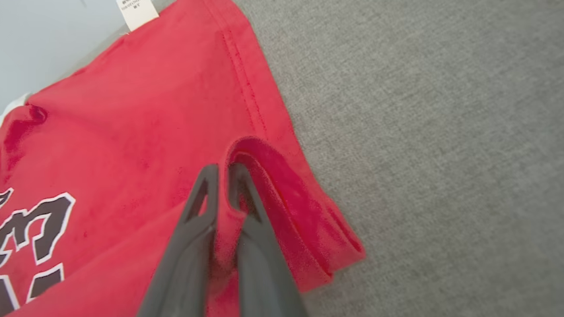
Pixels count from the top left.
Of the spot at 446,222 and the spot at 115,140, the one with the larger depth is the spot at 115,140.
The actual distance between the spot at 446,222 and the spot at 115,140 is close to 17.3 centimeters.
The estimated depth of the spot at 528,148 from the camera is 11.0 centimeters.
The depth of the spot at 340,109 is 14.0 centimeters.
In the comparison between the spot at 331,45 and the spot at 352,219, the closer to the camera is the spot at 352,219.
